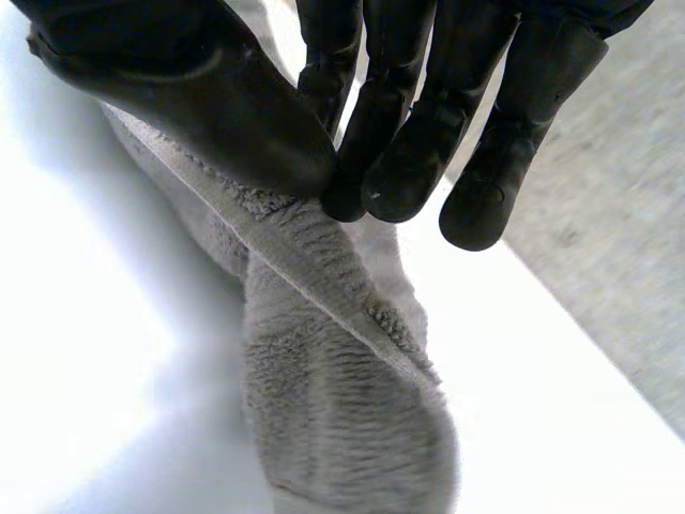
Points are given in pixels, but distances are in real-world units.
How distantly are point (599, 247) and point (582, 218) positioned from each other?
0.144 feet

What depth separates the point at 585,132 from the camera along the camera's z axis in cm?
55.0

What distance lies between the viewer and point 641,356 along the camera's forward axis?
1.775ft

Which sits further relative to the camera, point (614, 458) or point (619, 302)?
point (619, 302)

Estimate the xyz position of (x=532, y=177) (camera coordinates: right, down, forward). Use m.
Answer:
(0.276, -0.109, 0.599)

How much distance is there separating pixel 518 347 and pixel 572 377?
7.9 centimetres

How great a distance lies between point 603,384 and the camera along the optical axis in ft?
1.66

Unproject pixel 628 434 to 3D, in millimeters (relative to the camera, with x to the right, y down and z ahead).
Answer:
(323, 201, 465)

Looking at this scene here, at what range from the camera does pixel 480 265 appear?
0.54 meters

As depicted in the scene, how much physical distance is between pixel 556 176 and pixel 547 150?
38 millimetres

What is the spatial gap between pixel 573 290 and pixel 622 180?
15.7cm

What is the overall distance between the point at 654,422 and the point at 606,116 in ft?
1.27

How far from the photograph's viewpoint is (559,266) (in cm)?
59.1

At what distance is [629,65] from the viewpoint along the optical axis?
20.11 inches

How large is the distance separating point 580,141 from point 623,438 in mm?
364

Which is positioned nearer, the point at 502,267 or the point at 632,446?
the point at 632,446

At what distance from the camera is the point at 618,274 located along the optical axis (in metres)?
0.55

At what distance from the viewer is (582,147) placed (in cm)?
55.4

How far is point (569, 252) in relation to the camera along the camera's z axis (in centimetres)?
58.0

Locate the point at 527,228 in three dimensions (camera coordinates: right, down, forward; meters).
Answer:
(0.274, -0.036, 0.612)
